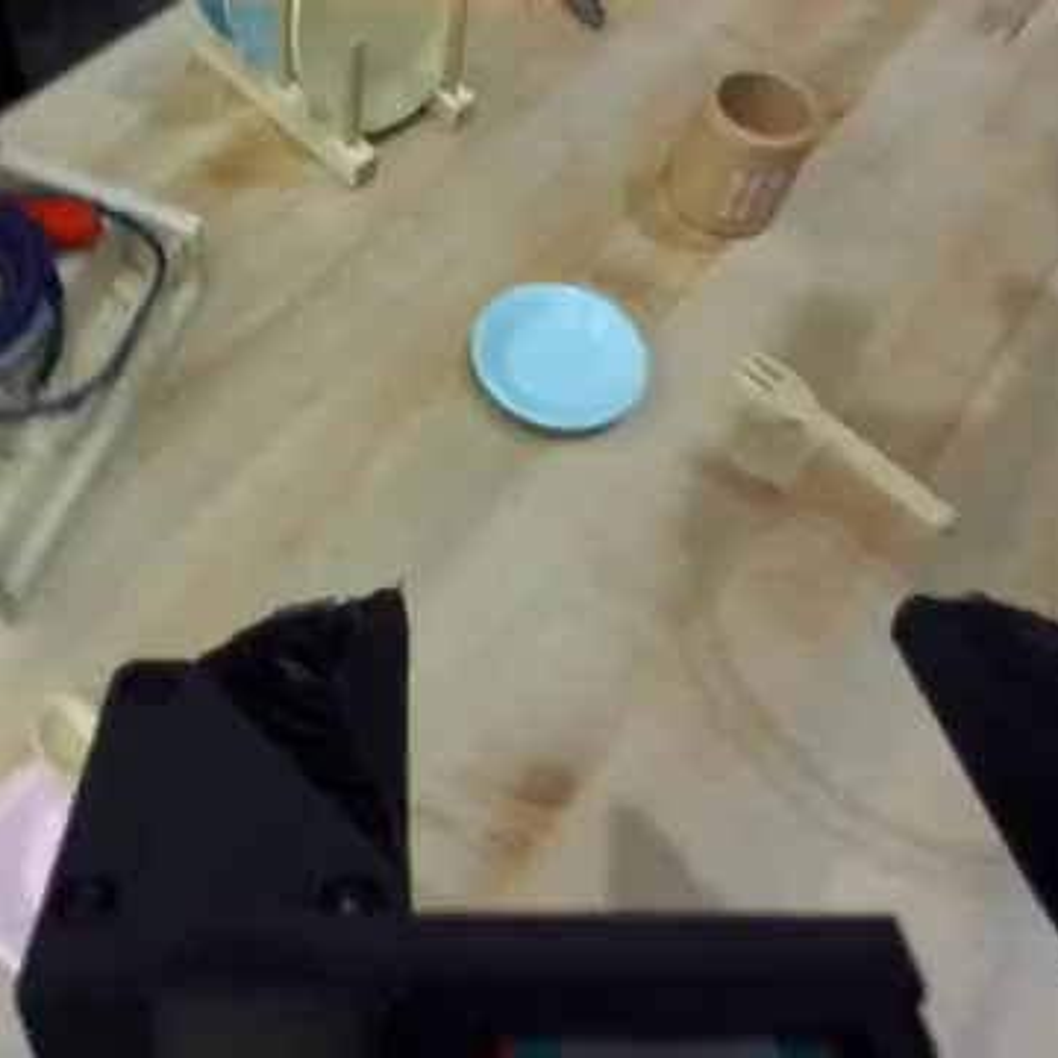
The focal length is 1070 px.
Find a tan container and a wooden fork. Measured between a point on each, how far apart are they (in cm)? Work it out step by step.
Tan container: at (742, 154), depth: about 49.4 cm
Wooden fork: at (862, 456), depth: about 47.9 cm
Offset across the image: about 14.9 cm
Depth offset = 49.4 - 47.9 = 1.5 cm
Distance = sqrt(offset across the image^2 + depth offset^2) = sqrt(14.9^2 + 1.5^2) = 15.0 cm
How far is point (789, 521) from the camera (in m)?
0.46
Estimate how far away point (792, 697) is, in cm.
42.0
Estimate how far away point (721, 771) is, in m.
0.40
